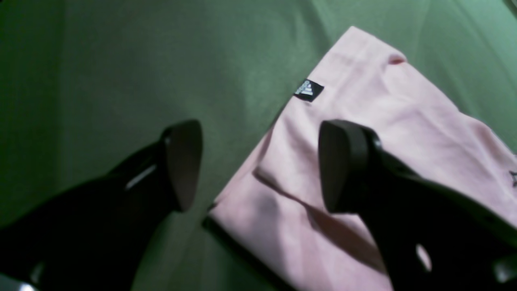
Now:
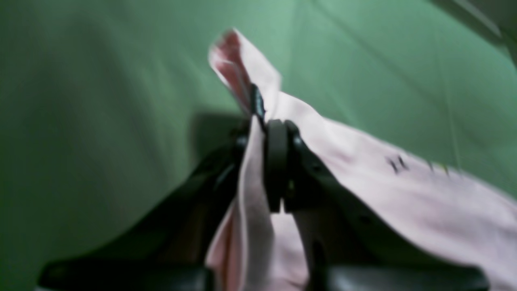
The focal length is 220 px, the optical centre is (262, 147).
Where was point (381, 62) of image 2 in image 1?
[510, 66]
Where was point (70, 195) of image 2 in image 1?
[221, 121]
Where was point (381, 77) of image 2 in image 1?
[508, 82]
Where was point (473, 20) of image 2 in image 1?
out of view
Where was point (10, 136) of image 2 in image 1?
[172, 52]
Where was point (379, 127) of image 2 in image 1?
[502, 134]
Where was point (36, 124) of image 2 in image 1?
[194, 47]
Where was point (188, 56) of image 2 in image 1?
[328, 14]
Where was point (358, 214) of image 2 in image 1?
on the gripper
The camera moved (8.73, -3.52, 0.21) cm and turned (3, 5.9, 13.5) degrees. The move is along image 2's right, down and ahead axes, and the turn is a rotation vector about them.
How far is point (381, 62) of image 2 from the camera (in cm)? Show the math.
Match in image 1: (510, 66)
Lens distortion: too large to triangulate
Depth by eye ≈ 30.2 cm
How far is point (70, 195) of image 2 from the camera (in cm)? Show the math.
Match in image 1: (221, 121)
Lens distortion: small
Without the rotation = (221, 121) rotated by (-3, -5.9, -13.5) degrees = (194, 145)
Shift in x = 194 − 70 = 124 px
Pixels from centre = 194 − 262 = -68 px
Depth = (focal length × move right − pixels from centre × move ahead) / shift = (220 × 8.73 − (-68) × 0.21) / 124 = (1920.6 − (-14.28)) / 124 = 1934.88 / 124 = 15.6 cm
